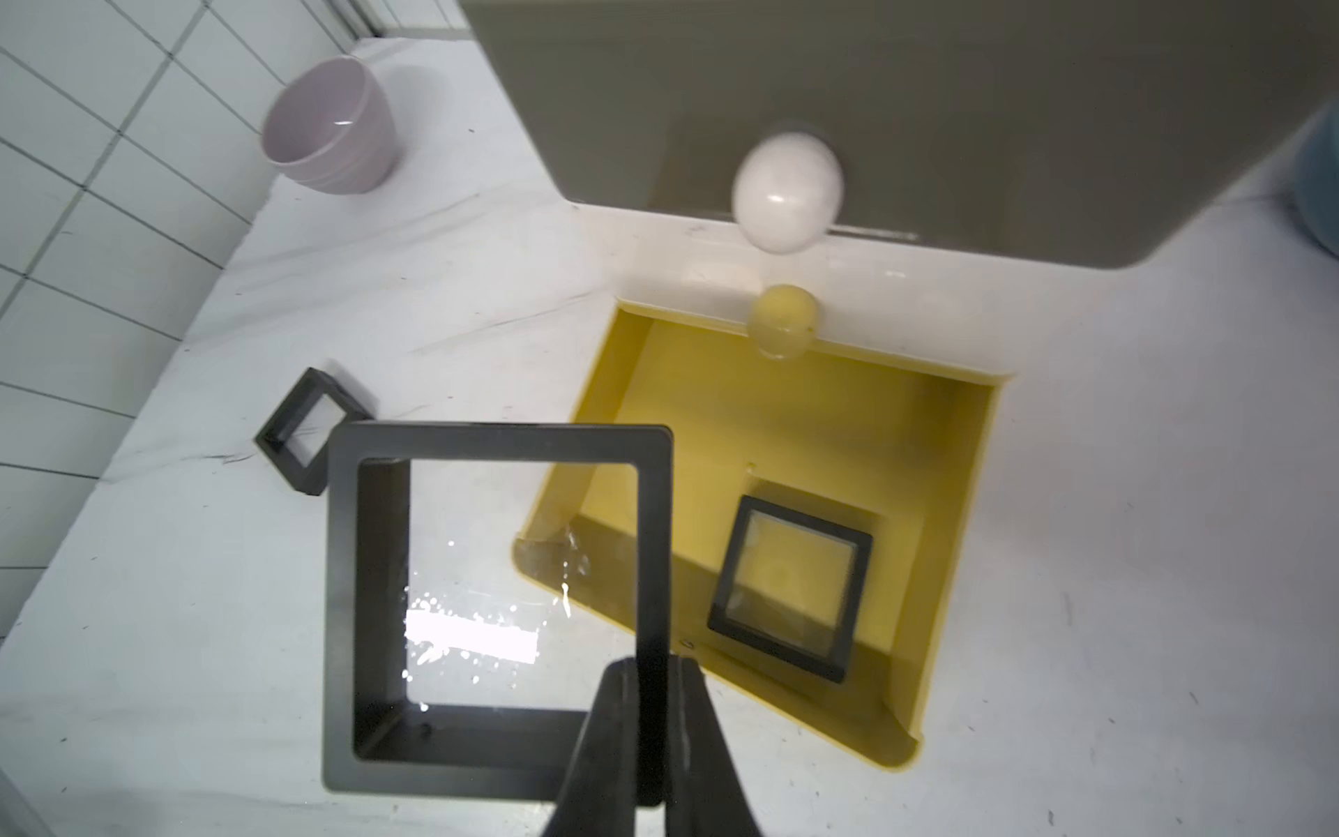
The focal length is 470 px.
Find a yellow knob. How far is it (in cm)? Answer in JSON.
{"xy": [783, 318], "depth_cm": 18.7}
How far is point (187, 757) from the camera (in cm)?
32.1
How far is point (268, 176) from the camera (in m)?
0.471
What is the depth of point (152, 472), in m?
0.412
